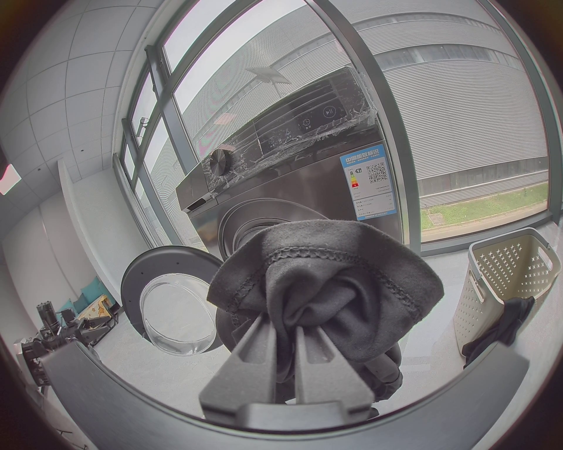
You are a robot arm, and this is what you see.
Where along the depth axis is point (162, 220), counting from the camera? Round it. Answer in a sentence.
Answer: The distance between the lens and point (162, 220) is 214 cm.
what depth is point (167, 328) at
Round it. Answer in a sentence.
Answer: The estimated depth of point (167, 328) from the camera is 40 cm.
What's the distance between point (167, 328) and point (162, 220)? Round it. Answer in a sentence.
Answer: Measured in 3D, the distance from point (167, 328) to point (162, 220) is 238 cm.
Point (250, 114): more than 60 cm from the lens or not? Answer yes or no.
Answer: Yes.
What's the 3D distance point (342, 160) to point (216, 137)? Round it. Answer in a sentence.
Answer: The 3D distance between point (342, 160) and point (216, 137) comes to 123 cm.
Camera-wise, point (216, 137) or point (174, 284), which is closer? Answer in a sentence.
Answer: Depth-wise, of point (216, 137) and point (174, 284), the nearer is point (174, 284).
